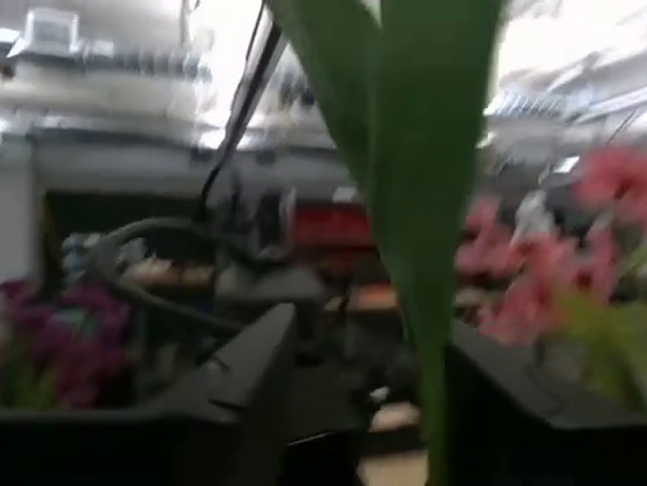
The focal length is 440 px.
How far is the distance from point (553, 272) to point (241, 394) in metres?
0.181

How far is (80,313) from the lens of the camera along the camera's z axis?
33.4 cm

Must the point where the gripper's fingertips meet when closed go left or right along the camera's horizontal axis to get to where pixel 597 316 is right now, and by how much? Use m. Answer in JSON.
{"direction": "right", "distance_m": 0.108}

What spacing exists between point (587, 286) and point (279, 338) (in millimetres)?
164

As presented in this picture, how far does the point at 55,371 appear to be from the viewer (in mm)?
309

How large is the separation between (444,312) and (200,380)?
50mm

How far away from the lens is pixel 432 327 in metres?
0.089

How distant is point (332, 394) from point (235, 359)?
123 millimetres

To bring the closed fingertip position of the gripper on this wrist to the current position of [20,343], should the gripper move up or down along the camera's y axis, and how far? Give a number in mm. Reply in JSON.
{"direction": "down", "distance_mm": 54}

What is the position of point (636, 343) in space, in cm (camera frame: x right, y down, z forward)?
(12.7, 4.1, 17.6)

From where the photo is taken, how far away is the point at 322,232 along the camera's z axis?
4.257 meters

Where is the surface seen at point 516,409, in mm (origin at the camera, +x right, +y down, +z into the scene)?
(28, 24, 62)

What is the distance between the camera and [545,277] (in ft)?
0.661

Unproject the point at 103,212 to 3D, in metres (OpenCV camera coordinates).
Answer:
(-2.196, -0.302, 4.276)

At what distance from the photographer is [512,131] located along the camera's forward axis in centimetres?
445.3

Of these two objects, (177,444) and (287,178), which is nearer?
(177,444)

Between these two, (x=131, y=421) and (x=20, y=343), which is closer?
(x=131, y=421)

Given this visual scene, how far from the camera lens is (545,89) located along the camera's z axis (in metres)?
4.423

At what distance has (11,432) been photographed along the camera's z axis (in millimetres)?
33

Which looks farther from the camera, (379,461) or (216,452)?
(379,461)

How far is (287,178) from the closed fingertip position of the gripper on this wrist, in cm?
477.2

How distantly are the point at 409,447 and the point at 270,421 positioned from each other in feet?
2.351

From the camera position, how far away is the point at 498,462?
2.65 inches

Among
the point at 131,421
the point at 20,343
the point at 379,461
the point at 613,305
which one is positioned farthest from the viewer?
the point at 379,461

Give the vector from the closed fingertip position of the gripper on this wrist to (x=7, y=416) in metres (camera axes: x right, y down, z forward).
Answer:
(-0.034, -0.005, -0.075)

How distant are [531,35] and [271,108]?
258.1cm

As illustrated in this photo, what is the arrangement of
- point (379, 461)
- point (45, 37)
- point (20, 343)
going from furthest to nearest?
1. point (45, 37)
2. point (379, 461)
3. point (20, 343)
